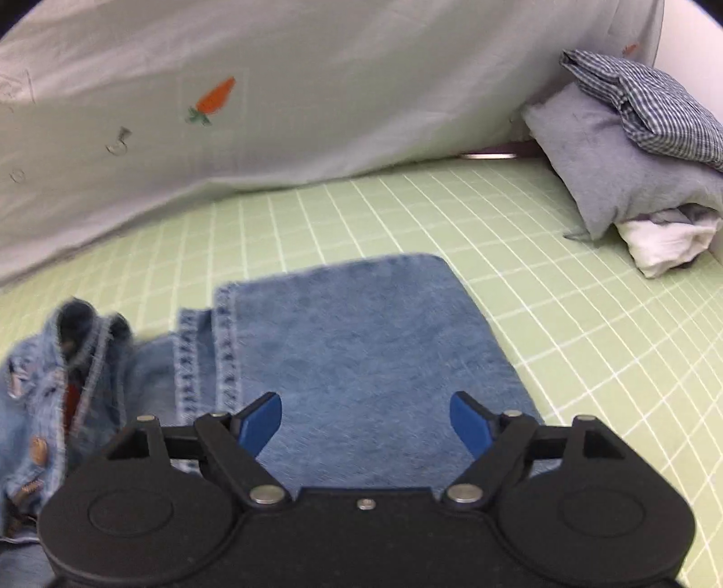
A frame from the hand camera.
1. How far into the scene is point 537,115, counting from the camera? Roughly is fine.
approximately 36 centimeters
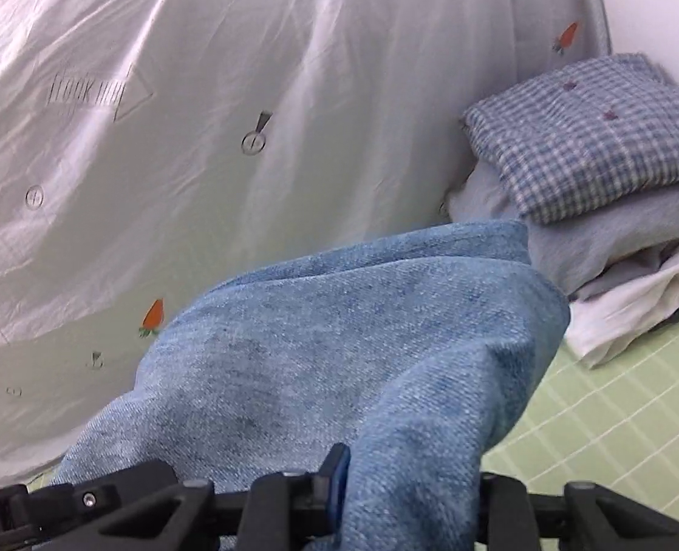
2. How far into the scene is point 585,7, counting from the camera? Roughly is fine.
approximately 50 centimeters
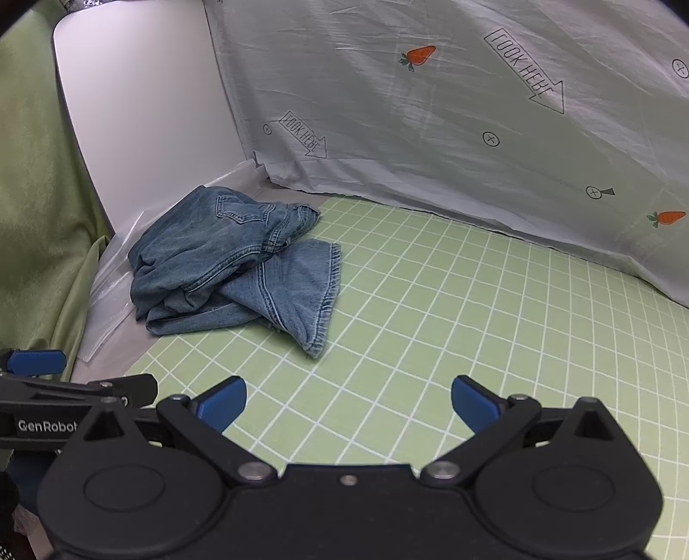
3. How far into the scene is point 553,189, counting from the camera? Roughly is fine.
approximately 42 centimeters
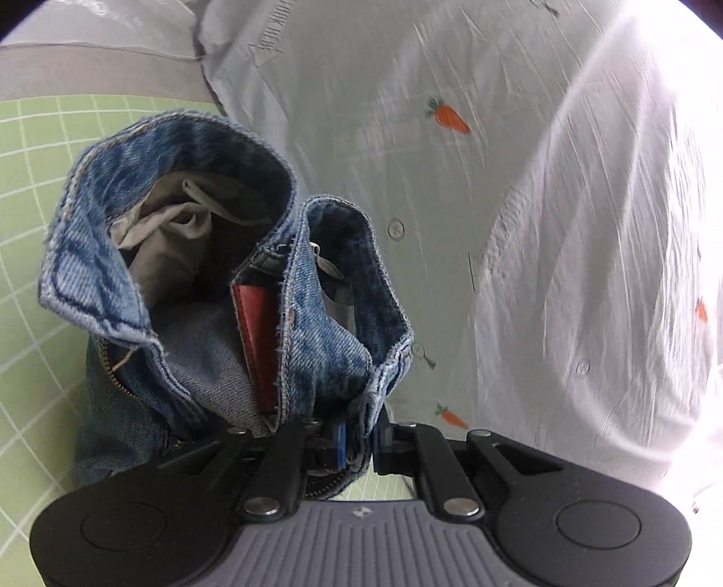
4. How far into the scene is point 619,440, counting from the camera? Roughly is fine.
approximately 45 centimeters
